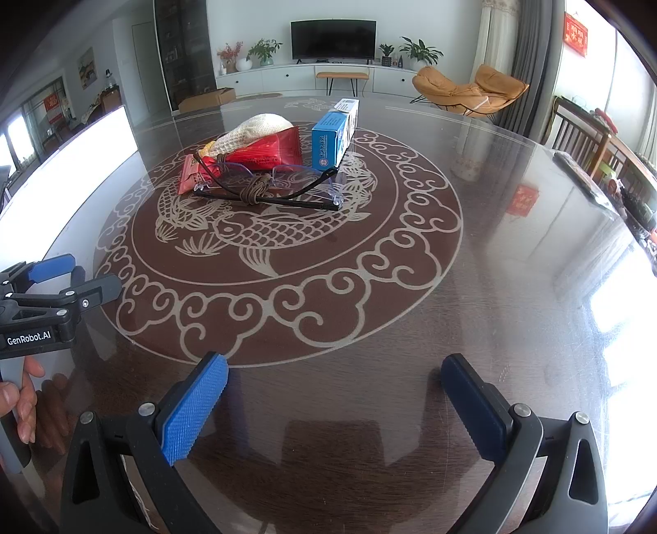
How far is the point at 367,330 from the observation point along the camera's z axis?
0.383ft

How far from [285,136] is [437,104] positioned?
1749 millimetres

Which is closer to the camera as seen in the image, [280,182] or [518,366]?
[518,366]

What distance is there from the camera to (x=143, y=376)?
3.85 inches

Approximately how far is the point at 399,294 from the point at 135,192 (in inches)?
11.33

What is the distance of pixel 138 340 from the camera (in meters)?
0.11

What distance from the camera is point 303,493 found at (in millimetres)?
73

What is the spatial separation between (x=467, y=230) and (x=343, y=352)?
125 millimetres

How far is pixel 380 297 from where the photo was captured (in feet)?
0.42

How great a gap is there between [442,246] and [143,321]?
189 millimetres

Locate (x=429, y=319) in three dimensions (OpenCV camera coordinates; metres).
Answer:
(0.049, 0.019, 0.119)

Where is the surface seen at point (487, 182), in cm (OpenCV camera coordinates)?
(15.6, -9.9, 20.5)

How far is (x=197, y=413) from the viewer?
0.07 metres

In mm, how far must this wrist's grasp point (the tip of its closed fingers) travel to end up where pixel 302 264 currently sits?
50

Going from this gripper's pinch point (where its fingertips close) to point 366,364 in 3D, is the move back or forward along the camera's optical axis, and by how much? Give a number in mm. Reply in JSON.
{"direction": "back", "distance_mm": 23}

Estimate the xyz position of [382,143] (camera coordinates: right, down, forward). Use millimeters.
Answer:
(55, -149, 242)

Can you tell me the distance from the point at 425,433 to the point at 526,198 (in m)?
0.25

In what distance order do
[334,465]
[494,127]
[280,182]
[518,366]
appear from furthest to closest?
[494,127]
[280,182]
[518,366]
[334,465]

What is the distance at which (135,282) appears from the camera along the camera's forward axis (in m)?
0.13

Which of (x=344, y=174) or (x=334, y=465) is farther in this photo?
(x=344, y=174)

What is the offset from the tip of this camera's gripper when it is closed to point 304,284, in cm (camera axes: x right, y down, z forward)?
(-1.6, -3.5, 0.3)

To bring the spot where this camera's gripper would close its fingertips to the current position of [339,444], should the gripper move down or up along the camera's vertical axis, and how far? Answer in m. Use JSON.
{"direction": "down", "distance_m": 0.029}

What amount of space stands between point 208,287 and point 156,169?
23.1 centimetres

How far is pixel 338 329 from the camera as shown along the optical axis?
0.384ft

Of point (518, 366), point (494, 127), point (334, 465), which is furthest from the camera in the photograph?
point (494, 127)

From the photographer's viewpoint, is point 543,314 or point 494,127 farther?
point 494,127

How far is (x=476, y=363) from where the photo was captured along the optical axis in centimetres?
10.4
